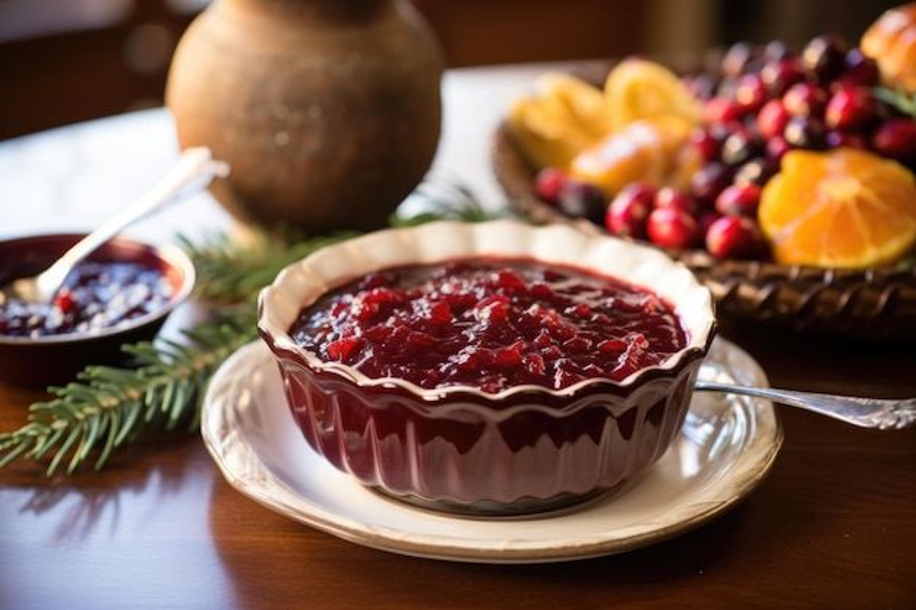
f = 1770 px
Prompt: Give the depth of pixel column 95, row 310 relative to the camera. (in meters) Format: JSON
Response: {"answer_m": 0.662}

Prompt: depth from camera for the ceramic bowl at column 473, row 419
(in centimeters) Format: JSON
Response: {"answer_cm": 54.2}

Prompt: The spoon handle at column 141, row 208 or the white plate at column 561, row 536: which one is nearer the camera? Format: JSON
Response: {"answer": "white plate"}

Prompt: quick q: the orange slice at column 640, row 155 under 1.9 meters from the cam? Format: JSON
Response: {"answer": true}

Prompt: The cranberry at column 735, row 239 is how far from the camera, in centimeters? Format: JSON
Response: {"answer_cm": 69.4}

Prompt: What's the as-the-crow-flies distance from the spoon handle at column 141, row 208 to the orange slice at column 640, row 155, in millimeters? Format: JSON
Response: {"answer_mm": 226}

